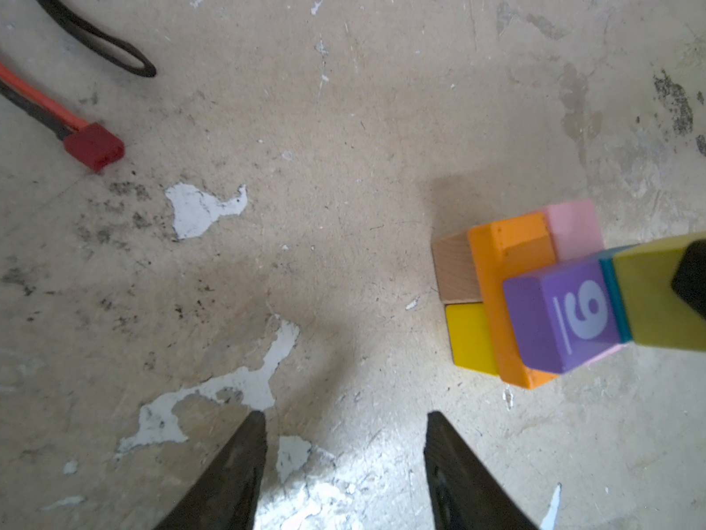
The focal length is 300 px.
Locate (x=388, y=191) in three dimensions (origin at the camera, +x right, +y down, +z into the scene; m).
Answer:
(0.017, -0.034, 0.149)

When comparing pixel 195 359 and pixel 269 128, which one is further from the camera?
pixel 269 128

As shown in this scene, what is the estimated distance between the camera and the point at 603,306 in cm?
10.2

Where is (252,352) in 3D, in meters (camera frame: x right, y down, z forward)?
(-0.040, 0.032, 0.117)

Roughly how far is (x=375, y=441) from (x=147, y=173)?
0.138 meters

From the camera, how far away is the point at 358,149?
0.147 meters

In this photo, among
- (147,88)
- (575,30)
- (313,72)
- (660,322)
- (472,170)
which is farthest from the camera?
(575,30)

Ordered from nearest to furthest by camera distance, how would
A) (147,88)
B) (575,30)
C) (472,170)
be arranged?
(147,88)
(472,170)
(575,30)

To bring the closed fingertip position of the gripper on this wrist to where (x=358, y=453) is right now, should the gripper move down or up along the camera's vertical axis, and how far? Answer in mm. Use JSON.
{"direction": "down", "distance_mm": 24}

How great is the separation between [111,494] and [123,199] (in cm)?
9.4

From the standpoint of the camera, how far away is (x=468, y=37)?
18.6cm

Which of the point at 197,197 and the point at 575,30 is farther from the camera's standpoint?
the point at 575,30

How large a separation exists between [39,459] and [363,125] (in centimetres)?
17.1

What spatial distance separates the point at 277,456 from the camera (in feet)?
0.378

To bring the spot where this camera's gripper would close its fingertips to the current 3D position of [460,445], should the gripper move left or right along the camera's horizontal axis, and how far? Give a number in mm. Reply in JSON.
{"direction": "right", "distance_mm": 31}

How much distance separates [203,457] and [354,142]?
0.139 m

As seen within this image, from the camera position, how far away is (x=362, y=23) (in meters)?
0.159

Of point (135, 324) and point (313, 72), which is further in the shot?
point (313, 72)

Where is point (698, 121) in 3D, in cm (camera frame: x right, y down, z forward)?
(30.9, -12.0, 27.3)

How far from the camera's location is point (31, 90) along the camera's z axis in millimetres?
99

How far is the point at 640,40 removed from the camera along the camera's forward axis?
10.18 inches

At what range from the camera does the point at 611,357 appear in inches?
7.44

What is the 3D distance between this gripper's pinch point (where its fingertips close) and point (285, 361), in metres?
0.038

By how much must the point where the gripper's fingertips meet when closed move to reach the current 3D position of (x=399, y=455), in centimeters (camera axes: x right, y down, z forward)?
(2.4, 2.9, 3.8)

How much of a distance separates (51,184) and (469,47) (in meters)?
0.220

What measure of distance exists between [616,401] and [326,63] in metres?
0.246

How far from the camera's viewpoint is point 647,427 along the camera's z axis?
19.1cm
